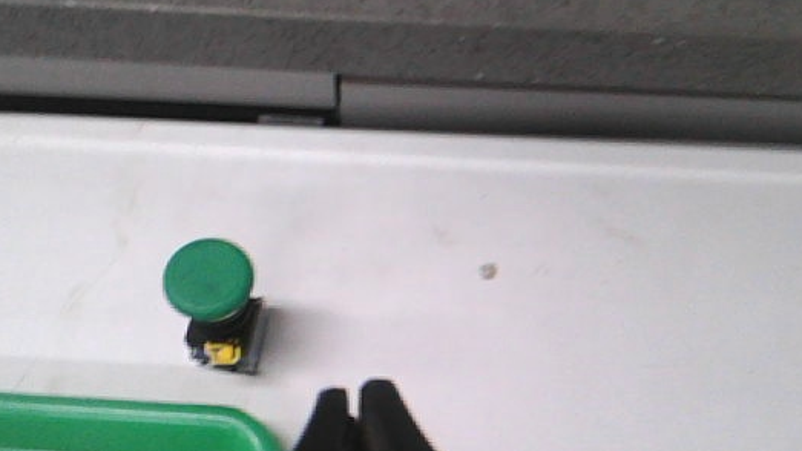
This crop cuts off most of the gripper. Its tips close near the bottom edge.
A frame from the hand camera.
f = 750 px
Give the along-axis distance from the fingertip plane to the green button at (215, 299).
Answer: about 183 mm
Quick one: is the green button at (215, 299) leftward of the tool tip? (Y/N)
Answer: Y
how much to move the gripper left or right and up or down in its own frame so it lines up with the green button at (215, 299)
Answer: left 59 mm, down 63 mm
